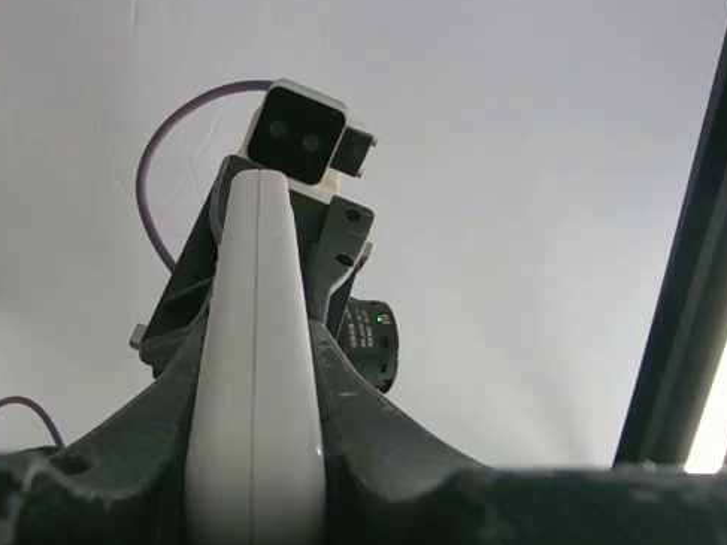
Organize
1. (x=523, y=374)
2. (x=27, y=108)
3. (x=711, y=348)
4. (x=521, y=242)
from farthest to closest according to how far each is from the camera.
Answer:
(x=711, y=348), (x=523, y=374), (x=521, y=242), (x=27, y=108)

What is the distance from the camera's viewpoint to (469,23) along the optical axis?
2.571ft

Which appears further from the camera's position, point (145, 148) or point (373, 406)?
point (145, 148)

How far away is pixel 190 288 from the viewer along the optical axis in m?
0.251

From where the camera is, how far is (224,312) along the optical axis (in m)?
0.102

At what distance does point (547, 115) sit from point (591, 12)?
13.1 centimetres

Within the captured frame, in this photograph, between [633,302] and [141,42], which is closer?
[141,42]

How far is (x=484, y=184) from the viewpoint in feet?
2.807

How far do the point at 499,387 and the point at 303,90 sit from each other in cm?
73.2

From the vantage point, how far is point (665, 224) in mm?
964

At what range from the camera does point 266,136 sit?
317 millimetres

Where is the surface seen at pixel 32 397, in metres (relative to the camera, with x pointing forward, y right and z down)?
(0.749, -0.409, 0.156)

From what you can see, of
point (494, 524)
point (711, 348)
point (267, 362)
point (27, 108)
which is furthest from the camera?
point (711, 348)

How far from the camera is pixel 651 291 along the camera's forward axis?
3.265ft

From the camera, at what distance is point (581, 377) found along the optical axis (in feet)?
3.300

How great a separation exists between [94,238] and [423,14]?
46.5 cm

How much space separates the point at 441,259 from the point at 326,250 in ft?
2.012

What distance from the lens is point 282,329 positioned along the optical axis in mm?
97

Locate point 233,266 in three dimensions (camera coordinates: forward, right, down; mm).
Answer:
(117, -24, -1)

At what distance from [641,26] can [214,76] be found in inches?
21.17

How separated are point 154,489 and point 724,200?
9.436 ft

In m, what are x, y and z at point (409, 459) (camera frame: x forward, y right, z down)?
(0.076, 0.005, 0.021)
